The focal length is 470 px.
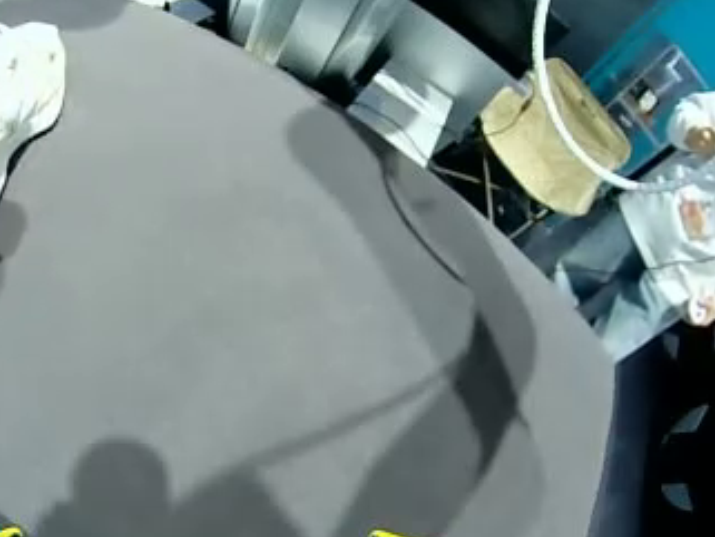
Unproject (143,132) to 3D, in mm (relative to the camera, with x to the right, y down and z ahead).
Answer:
(-212, -152, 448)

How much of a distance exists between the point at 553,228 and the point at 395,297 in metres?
1.867

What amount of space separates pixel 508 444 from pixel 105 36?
27.36 inches

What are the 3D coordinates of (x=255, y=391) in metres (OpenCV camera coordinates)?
(-0.084, 0.101, 0.373)

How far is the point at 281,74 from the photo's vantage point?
602mm

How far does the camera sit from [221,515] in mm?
310

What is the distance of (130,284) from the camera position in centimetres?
36.3

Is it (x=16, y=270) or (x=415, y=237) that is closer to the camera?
(x=16, y=270)

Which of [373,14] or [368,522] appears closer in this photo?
[368,522]

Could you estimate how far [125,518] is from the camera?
0.273 meters

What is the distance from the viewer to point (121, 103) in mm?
455

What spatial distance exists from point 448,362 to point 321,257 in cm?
17.4

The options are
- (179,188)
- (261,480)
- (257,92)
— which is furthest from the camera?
(257,92)

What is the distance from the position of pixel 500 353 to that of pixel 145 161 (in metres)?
0.445

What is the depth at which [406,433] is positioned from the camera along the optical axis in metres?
0.429

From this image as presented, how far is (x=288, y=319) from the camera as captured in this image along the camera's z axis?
1.383ft

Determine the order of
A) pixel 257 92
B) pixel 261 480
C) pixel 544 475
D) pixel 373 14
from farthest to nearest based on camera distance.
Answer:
pixel 373 14, pixel 257 92, pixel 544 475, pixel 261 480

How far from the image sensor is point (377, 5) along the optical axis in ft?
2.700

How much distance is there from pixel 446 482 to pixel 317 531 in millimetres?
149

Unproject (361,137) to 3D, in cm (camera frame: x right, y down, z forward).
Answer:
(1.3, -17.2, 60.5)

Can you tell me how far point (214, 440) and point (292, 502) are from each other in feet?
0.272

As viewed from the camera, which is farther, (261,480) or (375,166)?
(375,166)

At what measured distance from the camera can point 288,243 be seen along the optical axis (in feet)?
1.517
